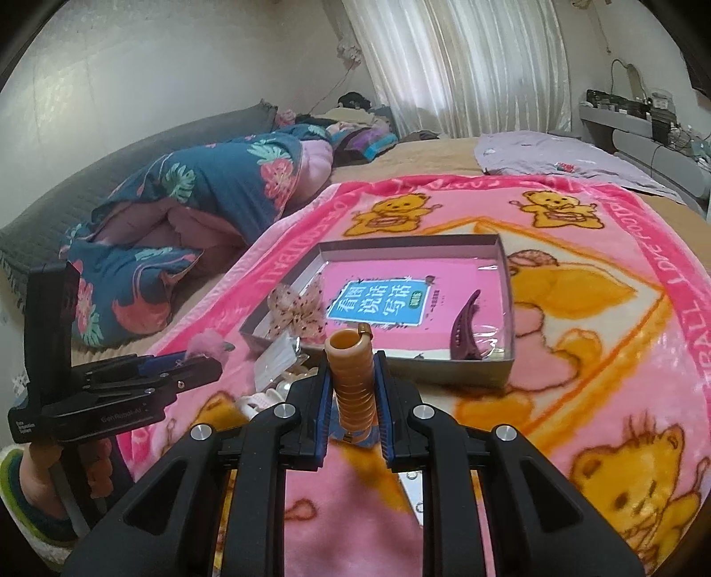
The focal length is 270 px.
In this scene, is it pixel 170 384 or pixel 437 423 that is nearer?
pixel 437 423

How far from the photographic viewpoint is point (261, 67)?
1824 millimetres

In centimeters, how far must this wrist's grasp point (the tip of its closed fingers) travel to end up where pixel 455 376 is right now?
12.7

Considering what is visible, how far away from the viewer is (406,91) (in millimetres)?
2119

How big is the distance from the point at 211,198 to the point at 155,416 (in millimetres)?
534

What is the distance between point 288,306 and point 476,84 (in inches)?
106.64

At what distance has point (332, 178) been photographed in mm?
1148

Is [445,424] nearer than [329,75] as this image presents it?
Yes

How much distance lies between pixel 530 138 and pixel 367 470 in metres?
1.648

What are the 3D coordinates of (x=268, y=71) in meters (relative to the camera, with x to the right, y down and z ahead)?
(-0.819, -2.127, 1.898)

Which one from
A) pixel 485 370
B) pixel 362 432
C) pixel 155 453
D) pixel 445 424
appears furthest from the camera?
pixel 155 453

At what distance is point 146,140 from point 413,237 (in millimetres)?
1600

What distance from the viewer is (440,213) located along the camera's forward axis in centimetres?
53.3

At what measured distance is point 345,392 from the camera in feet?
0.346

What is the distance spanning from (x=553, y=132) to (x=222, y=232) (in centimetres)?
287.8

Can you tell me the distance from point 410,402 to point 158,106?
2.065 metres

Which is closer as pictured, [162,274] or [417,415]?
[417,415]

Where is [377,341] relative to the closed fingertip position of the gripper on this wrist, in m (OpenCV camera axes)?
(0.026, 0.019, 0.169)

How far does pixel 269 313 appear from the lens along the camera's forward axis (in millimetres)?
367

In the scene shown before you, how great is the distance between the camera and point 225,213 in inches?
21.68

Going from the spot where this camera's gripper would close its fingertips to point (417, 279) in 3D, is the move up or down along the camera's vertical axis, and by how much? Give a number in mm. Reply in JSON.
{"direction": "up", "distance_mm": 53}

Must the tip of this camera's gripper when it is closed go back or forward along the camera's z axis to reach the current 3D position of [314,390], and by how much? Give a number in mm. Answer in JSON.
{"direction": "back", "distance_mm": 43}

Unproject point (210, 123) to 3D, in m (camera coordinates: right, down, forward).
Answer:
(-0.959, -1.131, 1.392)

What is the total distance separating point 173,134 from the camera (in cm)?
116.4

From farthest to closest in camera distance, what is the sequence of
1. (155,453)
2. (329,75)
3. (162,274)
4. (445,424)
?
(329,75) → (162,274) → (155,453) → (445,424)

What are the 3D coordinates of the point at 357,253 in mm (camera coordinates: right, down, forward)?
(8, -64, 453)

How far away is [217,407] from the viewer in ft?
0.863
